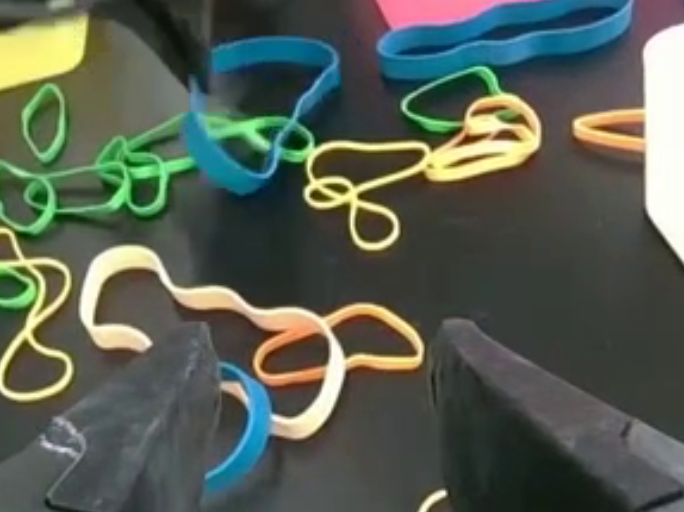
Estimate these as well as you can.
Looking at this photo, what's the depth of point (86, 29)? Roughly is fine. 23 inches
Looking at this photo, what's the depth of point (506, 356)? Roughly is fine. 4 inches
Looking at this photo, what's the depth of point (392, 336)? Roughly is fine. 14 inches
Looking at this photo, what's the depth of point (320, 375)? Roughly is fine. 13 inches
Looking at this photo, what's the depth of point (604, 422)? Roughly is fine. 3 inches
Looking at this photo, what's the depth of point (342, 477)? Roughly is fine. 12 inches
